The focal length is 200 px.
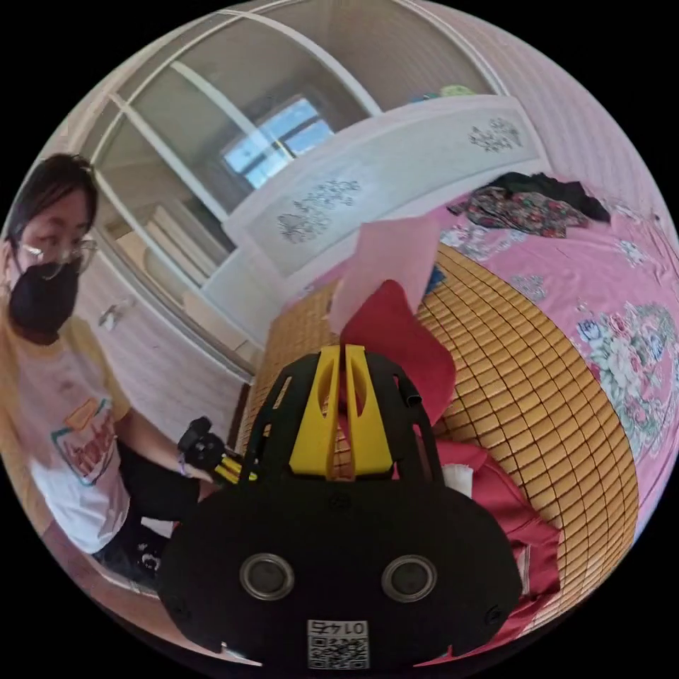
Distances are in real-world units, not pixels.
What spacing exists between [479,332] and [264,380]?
0.623 m

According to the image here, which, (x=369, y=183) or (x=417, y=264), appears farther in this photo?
(x=369, y=183)

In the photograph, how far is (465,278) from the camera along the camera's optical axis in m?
0.408

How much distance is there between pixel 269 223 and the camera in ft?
2.516

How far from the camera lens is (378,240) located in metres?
0.413

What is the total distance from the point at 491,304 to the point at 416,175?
0.699 meters

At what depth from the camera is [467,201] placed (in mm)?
555

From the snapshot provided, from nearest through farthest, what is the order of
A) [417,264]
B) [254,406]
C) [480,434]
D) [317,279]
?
1. [480,434]
2. [417,264]
3. [254,406]
4. [317,279]

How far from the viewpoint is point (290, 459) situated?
0.060 meters

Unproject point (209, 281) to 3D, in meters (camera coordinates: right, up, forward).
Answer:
(-0.851, 0.426, 1.081)

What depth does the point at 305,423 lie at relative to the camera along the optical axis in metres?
0.072

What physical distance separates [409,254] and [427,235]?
0.188 feet

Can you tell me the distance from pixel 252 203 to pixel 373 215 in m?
0.544

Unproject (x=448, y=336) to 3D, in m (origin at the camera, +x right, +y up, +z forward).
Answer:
(0.206, 0.020, 0.348)

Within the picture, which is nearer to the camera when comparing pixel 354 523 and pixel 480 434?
pixel 354 523

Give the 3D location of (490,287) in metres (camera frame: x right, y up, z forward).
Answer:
(0.328, 0.130, 0.350)

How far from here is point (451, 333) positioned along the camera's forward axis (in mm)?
347

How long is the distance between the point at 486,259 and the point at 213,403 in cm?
185.8

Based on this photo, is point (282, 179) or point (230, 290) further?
point (230, 290)

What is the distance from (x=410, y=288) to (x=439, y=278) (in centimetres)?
14.3

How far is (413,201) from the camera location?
68.4 centimetres

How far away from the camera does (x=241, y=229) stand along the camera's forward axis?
778mm

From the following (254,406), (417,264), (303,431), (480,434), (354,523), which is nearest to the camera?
(354,523)
